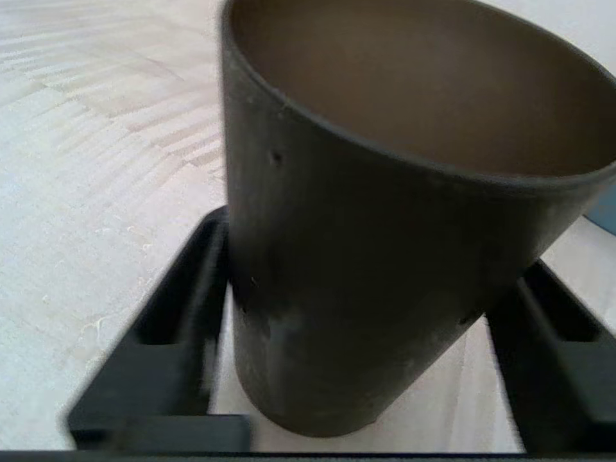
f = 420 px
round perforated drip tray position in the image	Not in the image
